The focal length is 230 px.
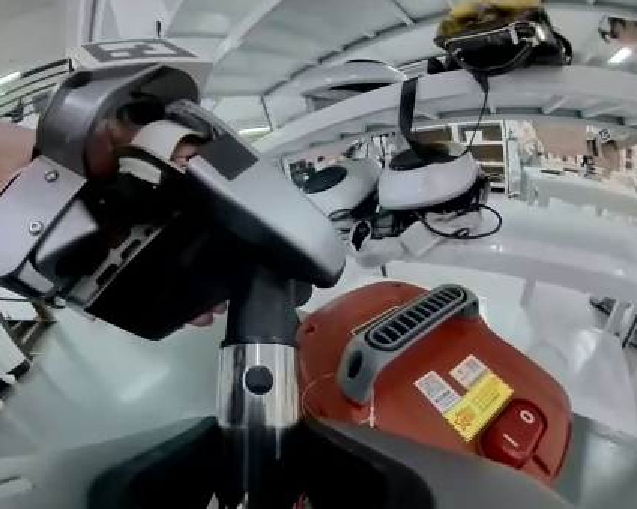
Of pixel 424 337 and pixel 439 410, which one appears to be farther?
pixel 424 337

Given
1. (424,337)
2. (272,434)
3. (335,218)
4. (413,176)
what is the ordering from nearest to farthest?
(272,434), (424,337), (413,176), (335,218)

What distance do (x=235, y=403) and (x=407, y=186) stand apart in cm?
65.0

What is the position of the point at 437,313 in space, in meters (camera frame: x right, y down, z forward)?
(0.089, 0.039, 0.161)

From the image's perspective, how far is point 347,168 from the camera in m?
0.88

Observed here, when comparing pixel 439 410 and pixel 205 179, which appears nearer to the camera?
pixel 205 179

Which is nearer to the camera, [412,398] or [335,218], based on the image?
[412,398]

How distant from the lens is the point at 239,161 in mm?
100

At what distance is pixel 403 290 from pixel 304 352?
135 mm

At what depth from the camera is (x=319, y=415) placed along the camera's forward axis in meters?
0.14

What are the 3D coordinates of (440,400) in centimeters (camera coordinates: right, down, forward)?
(9.2, 9.6, 13.6)

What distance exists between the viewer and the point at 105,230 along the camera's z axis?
98 millimetres

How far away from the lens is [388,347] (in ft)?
0.46

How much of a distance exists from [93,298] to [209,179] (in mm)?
95

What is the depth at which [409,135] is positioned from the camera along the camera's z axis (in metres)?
0.49

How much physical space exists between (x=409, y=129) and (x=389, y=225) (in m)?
0.27

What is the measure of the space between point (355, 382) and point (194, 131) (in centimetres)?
17.8

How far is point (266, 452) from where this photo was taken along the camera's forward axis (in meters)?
0.05

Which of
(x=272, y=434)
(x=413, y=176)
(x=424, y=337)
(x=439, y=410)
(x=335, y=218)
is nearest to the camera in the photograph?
(x=272, y=434)

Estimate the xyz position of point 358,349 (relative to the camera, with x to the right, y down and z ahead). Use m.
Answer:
(0.029, 0.062, 0.146)

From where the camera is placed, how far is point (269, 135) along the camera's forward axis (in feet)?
2.52

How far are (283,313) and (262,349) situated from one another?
15 millimetres

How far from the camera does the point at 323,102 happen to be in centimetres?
84.8
